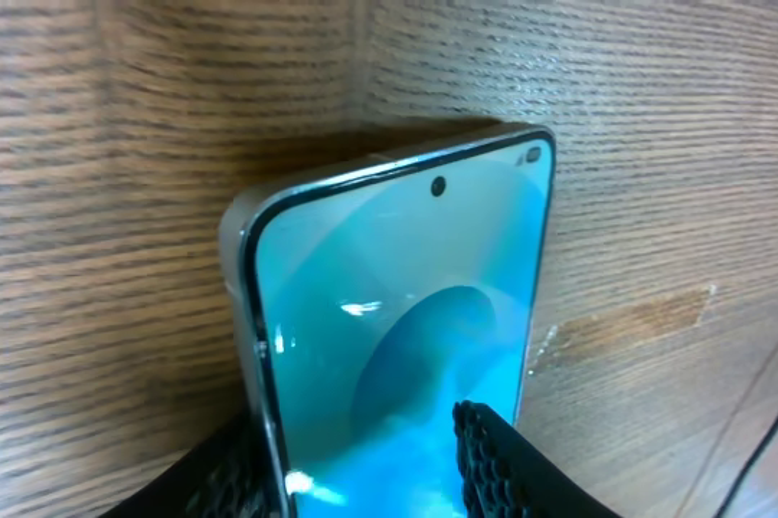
In the gripper's camera frame: up or down to point at the phone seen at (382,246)? up
